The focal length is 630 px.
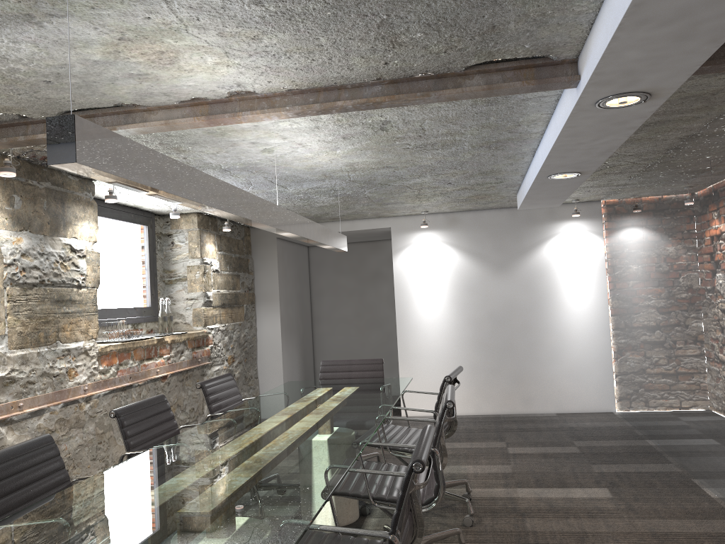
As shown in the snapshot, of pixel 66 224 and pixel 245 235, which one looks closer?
pixel 66 224

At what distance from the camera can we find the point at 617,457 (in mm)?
4656

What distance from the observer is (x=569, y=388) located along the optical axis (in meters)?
6.42

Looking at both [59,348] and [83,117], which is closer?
[83,117]

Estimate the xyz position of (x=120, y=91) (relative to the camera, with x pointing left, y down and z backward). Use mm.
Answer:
(958, -712, -2482)

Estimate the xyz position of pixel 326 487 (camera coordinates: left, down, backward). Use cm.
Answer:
(11, 66, -193)

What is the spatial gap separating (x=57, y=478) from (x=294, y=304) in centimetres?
529

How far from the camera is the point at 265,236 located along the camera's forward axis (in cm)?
704

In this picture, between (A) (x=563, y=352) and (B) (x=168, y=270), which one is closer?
(B) (x=168, y=270)

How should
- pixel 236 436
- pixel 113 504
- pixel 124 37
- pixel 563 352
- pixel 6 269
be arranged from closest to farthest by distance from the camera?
1. pixel 113 504
2. pixel 124 37
3. pixel 236 436
4. pixel 6 269
5. pixel 563 352

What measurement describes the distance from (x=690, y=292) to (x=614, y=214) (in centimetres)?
207

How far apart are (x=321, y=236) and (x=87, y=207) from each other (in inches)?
61.3

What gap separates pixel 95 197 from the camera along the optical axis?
187 inches

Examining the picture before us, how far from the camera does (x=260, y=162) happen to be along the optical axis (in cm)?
386

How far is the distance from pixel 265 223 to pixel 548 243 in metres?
4.43

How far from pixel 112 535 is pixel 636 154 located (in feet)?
12.8

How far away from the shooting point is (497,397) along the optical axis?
21.5ft

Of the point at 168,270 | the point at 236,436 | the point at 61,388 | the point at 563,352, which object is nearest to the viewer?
the point at 236,436

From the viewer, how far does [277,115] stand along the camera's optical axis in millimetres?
2608

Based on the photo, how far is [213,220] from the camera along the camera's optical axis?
602cm

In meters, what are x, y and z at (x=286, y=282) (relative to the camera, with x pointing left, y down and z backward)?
(0.88, 0.13, -7.29)

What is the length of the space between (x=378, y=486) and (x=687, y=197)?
266 centimetres

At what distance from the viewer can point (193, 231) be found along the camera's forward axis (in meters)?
5.71
